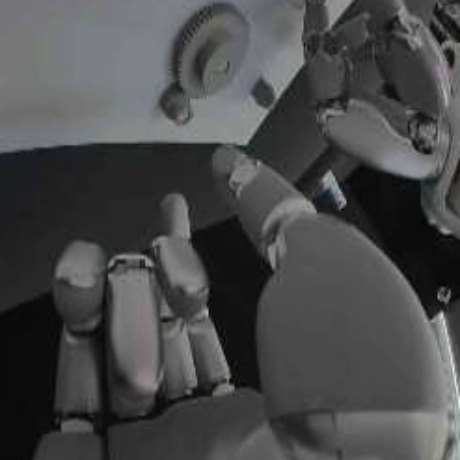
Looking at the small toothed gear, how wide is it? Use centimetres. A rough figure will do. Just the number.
6
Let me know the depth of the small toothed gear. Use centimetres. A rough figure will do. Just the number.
14
